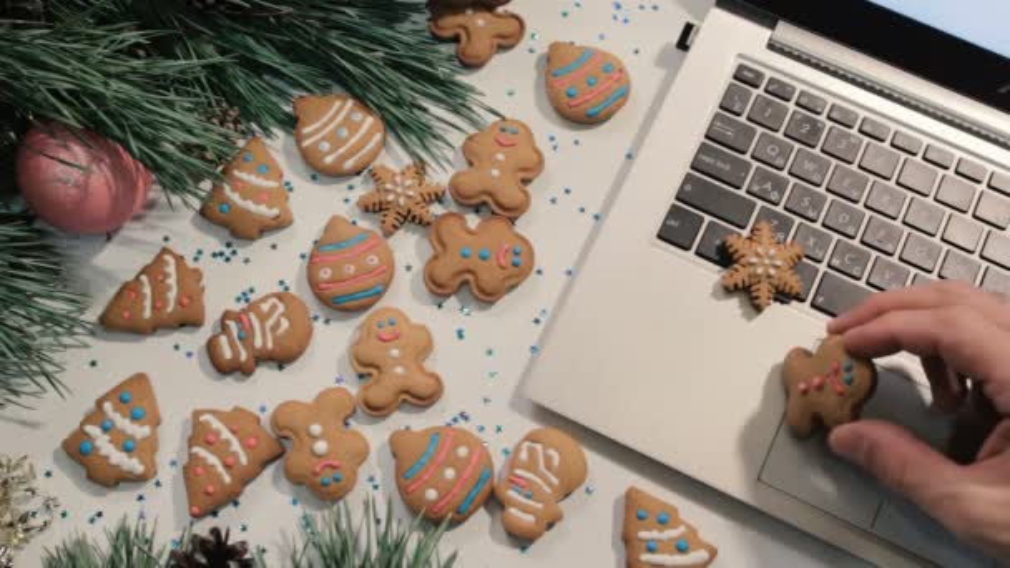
Width-wise, the cookie held in hand at pixel column 826, row 387 comes in at 4.2 cm.
From the image, the width of the pink christmas ball ornament is estimated at 6.2 cm.
The span of the gingerbread cookie at pixel column 118, row 435 from edge to edge is 3.8 cm.
